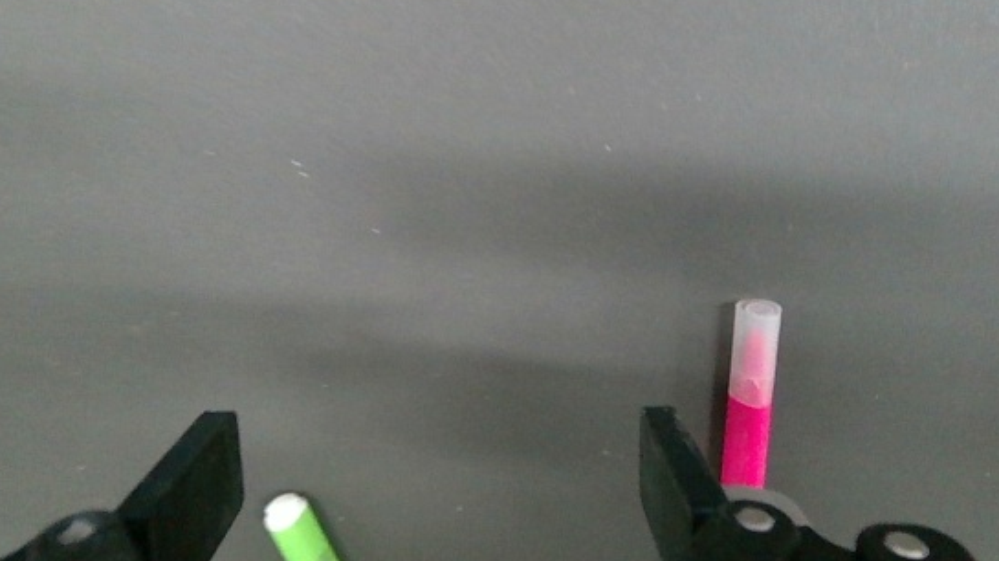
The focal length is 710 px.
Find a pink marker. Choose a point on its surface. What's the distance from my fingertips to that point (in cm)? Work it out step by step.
Where the fingertips would meet: at (443, 458), depth ~ 16.4 cm
Pink marker: at (757, 318), depth ~ 24.5 cm
Forward = object depth - fingertip depth = 24.5 - 16.4 = 8.1 cm
Right of the fingertips ~ 10.4 cm
Down from the fingertips ~ -1.8 cm
Straight-line distance = sqrt(forward**2 + right**2 + down**2) = sqrt(8.1**2 + 10.4**2 + (-1.8)**2) = 13.3 cm
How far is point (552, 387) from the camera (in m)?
0.255
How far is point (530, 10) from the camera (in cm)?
22.0
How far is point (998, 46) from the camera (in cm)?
22.7
